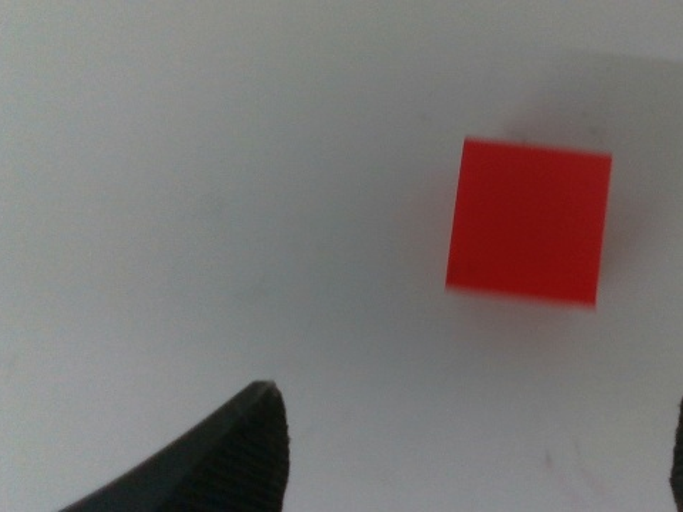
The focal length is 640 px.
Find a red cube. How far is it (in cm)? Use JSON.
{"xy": [534, 189], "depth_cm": 20.8}
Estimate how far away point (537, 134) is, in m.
0.263
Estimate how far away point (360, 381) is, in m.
0.260
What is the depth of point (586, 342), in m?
0.255
